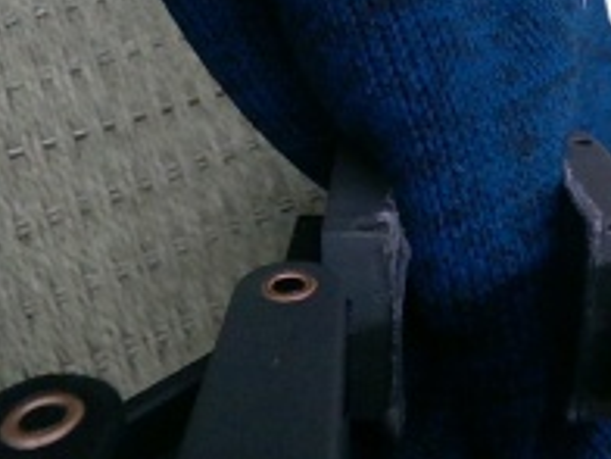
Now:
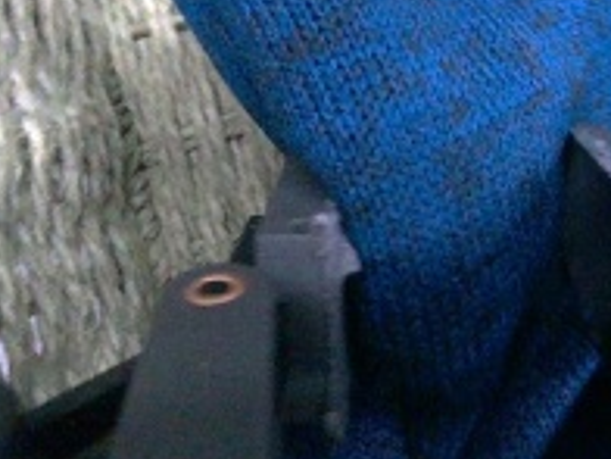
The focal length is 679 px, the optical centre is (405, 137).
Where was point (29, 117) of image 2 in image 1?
out of view
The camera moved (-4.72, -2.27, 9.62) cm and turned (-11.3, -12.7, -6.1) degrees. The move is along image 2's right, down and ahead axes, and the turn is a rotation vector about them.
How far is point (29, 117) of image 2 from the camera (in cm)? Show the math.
Same point in image 1: out of view, so can't triangulate
Estimated depth ≈ 11.7 cm
